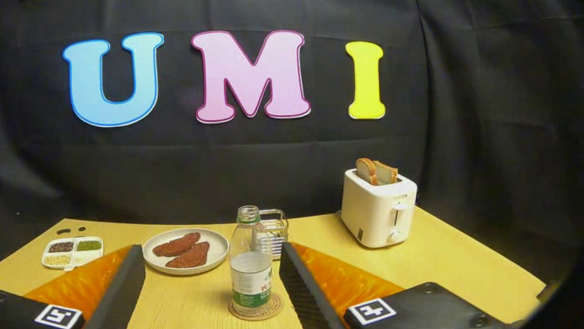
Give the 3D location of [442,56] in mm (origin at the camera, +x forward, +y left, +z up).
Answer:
(955, -669, 469)

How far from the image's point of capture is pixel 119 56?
24.08 inches

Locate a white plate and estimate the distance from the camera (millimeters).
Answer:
(186, 250), 572 millimeters

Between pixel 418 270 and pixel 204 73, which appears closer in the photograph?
pixel 418 270

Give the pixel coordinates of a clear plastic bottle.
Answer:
[251,271]

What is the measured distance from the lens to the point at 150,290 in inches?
15.77

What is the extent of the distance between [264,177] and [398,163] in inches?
21.08

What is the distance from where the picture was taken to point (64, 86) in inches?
22.48

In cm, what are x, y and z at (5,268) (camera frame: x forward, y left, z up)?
(31.6, 58.8, -30.8)

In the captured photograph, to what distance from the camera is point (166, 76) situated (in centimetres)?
67.0

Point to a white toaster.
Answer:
(379, 207)

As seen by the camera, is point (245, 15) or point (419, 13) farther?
point (419, 13)

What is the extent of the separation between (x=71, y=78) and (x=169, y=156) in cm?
40.9

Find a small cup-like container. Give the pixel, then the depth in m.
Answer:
(273,227), 0.554 m

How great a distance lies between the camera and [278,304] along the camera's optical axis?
1.332 ft

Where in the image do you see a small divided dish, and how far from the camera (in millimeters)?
(73,250), 481 millimeters

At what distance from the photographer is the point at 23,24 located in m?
0.456

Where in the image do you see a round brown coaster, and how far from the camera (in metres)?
(271, 307), 0.398 metres

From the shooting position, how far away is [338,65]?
84.9 cm

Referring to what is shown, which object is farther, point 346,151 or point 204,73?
point 346,151

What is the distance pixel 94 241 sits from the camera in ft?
1.776

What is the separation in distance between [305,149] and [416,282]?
55.0 cm

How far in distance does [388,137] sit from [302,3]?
604 millimetres
